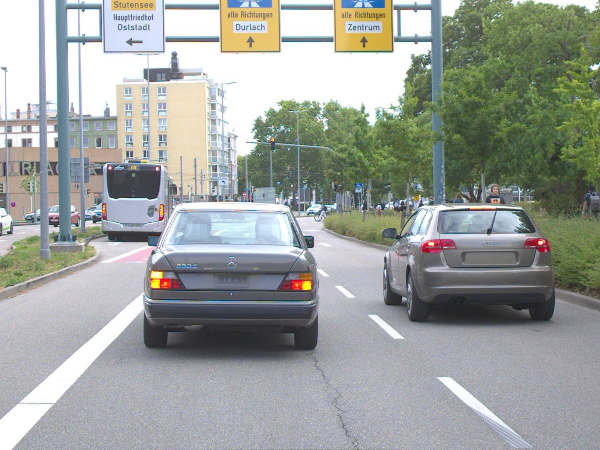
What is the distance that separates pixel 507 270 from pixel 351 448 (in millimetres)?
7094

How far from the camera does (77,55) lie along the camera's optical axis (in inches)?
1415

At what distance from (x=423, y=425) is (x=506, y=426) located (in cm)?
56

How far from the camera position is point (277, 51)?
36439 mm

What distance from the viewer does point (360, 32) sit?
3669 cm

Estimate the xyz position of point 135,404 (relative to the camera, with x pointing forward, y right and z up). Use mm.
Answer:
(9250, -1180, -1280)

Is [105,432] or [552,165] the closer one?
[105,432]

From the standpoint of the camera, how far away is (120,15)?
3593 centimetres

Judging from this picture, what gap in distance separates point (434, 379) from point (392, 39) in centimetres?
2696

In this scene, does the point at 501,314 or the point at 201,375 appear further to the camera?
the point at 501,314

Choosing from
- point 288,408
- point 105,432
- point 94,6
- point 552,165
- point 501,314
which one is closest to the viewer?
point 105,432

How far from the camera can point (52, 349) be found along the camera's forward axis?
12.4 metres

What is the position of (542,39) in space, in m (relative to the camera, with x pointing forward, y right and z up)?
(69.80, 13.19, 10.02)

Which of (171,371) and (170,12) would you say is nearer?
(171,371)

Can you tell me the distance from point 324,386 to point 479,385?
1281mm

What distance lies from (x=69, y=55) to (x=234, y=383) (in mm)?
26895

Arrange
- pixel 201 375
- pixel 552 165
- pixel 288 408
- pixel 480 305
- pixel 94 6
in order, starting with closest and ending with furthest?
1. pixel 288 408
2. pixel 201 375
3. pixel 480 305
4. pixel 94 6
5. pixel 552 165

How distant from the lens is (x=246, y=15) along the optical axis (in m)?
36.3

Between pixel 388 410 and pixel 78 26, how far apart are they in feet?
93.4

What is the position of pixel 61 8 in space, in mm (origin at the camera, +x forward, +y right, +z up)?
(35718, -6627, 5971)

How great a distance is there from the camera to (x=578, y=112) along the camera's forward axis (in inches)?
2475

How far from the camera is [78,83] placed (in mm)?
35895

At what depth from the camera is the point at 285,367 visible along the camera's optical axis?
36.8 feet
